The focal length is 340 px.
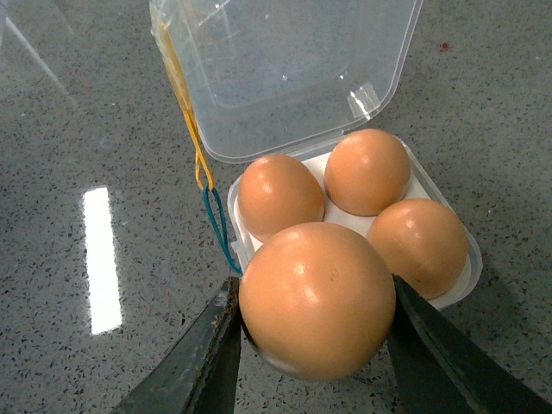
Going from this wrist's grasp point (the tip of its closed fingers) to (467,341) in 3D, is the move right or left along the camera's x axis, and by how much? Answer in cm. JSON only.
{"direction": "right", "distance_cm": 3.3}

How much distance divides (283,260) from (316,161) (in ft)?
0.353

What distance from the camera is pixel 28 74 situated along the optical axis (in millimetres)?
319

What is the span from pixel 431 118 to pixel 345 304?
0.214 metres

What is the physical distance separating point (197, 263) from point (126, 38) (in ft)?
0.874

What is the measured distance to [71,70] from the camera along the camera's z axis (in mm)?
317

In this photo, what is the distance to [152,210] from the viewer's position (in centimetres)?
22.6

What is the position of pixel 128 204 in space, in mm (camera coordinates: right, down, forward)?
(-99, -4, 230)

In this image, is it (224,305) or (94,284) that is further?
(94,284)

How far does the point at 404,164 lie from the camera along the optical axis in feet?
0.531

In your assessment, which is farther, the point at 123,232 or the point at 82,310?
the point at 123,232

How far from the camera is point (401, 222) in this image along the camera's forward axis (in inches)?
5.40

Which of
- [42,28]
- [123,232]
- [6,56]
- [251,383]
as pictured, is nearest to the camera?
[251,383]

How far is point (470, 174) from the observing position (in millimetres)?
220

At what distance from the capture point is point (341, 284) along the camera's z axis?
0.262 ft

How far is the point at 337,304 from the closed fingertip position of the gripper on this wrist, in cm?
2.3

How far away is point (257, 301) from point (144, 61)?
1.000 ft

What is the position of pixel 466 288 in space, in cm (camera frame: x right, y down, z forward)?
(8.0, 3.3, 14.5)

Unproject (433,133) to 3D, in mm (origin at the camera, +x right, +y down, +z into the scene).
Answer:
(110, -55, 240)

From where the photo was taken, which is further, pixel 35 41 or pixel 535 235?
pixel 35 41

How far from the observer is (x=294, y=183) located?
15.6 cm

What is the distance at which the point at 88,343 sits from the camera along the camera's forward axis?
183 millimetres

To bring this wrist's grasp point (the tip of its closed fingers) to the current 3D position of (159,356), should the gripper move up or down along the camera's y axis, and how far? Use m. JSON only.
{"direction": "down", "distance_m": 0.052}

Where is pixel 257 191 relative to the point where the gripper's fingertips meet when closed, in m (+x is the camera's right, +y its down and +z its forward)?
(-0.017, -0.031, 0.054)

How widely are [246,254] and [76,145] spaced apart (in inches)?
7.35

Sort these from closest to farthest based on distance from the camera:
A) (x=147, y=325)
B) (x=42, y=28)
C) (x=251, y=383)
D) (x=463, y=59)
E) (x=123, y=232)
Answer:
1. (x=251, y=383)
2. (x=147, y=325)
3. (x=123, y=232)
4. (x=463, y=59)
5. (x=42, y=28)

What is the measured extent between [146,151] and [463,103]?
239 mm
